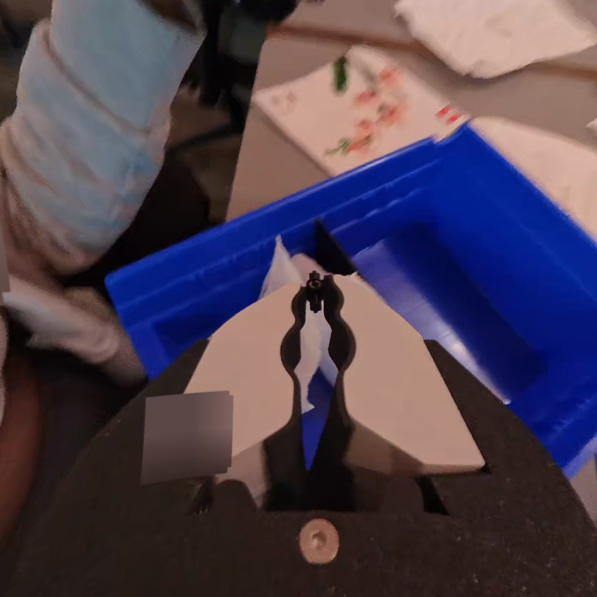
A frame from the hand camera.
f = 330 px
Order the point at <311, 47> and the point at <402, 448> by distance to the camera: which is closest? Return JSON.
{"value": "point at <402, 448>"}
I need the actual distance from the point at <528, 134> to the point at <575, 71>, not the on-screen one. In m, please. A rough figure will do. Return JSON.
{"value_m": 0.17}
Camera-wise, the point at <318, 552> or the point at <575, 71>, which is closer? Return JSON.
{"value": "point at <318, 552>"}
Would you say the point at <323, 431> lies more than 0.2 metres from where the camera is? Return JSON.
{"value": true}
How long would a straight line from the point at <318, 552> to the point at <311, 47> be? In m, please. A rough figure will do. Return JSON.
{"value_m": 0.55}
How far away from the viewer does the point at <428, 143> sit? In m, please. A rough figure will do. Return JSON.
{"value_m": 0.25}
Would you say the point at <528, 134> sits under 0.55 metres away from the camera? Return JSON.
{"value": true}
